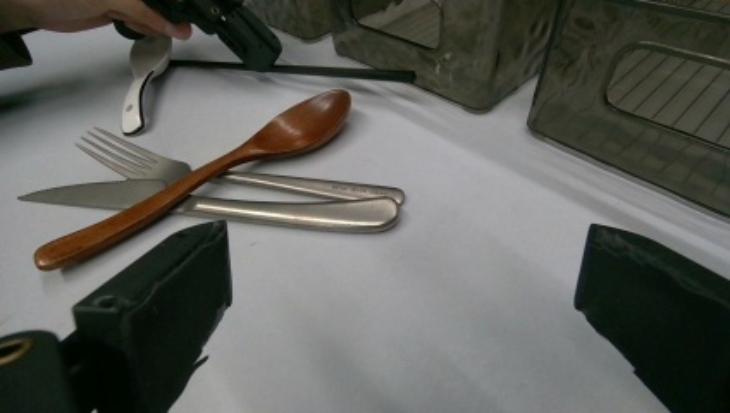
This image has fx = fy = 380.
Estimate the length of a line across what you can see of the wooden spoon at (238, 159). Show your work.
Actual size ≈ 17.7 cm
Endpoints: (35, 262), (350, 104)
Size in the image = √((350 - 35)² + (262 - 104)²) = 352 px
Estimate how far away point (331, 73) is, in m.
0.276
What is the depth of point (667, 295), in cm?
6.4
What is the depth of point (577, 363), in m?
0.129
